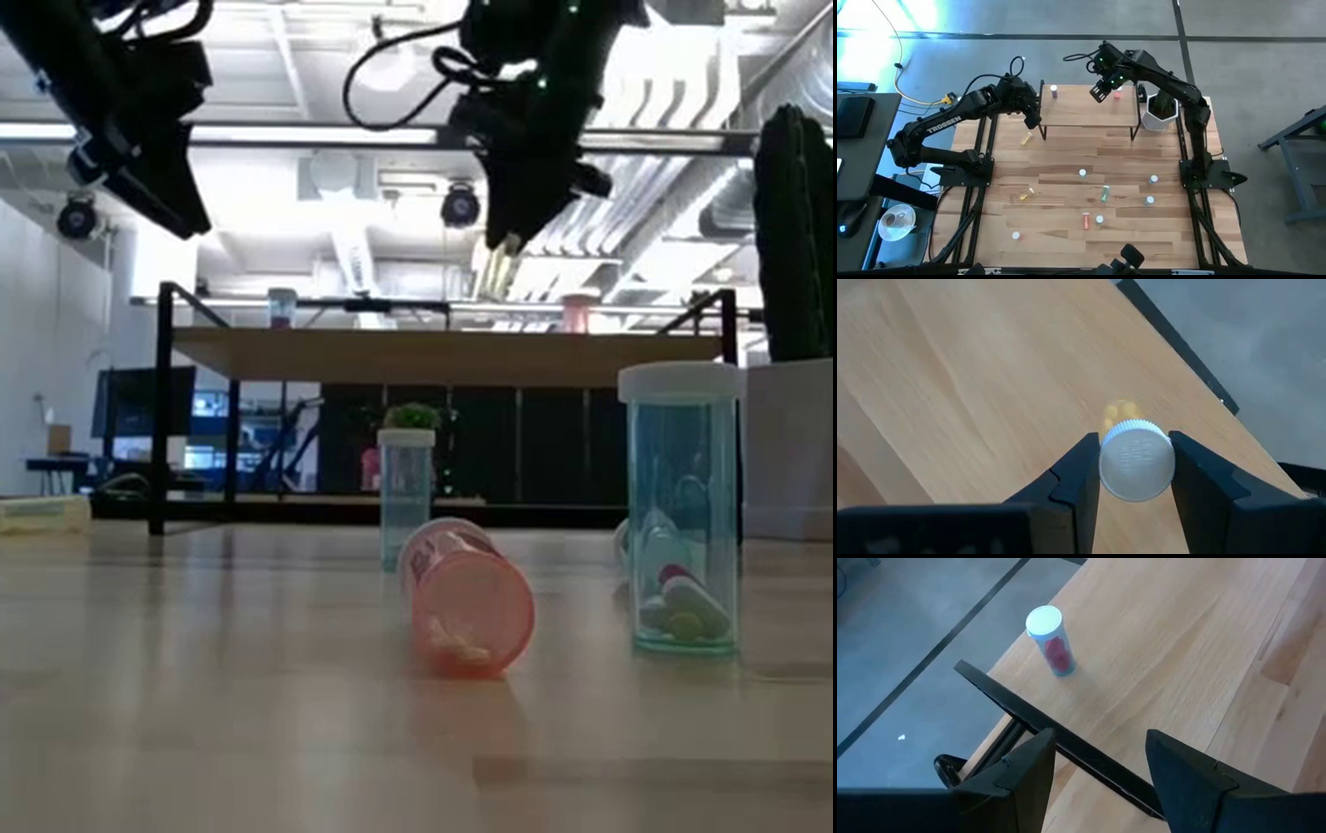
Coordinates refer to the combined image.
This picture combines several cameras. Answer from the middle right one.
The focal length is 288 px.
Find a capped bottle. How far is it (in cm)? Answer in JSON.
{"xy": [1136, 459], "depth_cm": 9.2}
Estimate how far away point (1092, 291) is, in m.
0.218
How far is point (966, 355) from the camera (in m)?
0.205
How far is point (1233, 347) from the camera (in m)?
1.240
